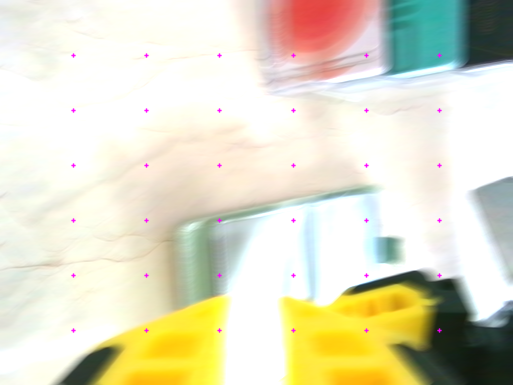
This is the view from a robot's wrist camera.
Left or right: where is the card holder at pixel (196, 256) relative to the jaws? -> left
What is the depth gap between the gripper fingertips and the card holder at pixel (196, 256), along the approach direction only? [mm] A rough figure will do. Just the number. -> 55
